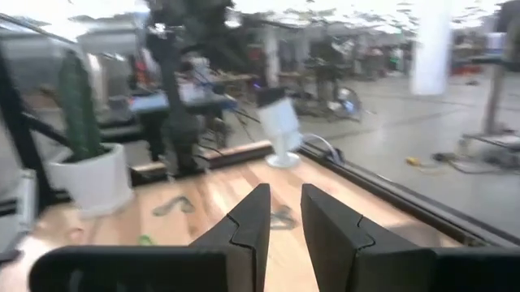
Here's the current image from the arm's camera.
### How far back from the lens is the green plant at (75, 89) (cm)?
54.5

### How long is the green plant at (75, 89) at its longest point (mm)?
225

